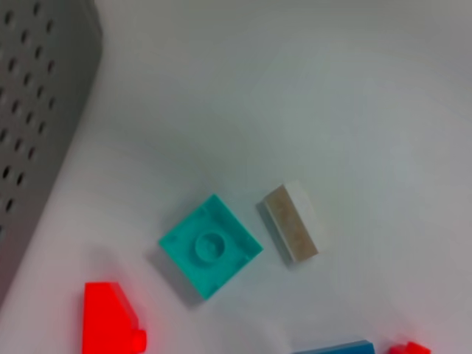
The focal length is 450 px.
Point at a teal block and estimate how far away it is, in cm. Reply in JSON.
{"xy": [210, 246], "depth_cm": 18.9}
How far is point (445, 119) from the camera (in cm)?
20.6
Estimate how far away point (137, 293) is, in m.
0.192
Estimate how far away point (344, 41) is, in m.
0.213
